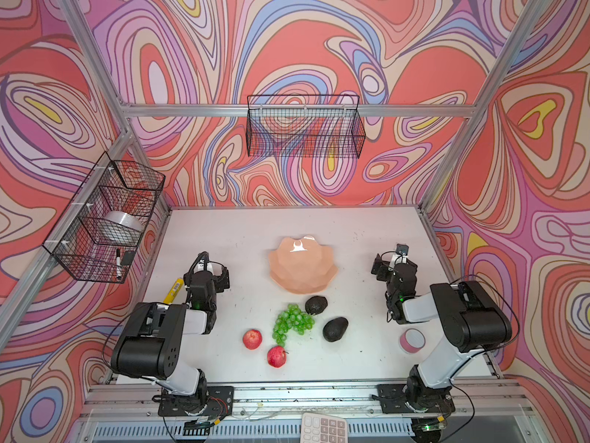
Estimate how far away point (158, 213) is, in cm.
122.0
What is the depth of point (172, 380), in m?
0.53
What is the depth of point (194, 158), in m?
1.08
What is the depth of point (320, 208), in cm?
127.2
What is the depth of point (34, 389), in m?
0.60
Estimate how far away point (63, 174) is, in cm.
69.2
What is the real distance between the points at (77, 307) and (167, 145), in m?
0.62
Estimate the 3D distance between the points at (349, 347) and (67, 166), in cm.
95.0
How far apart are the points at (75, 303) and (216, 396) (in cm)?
45.8
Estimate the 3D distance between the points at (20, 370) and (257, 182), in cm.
90.9
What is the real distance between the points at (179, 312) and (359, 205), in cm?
99.8
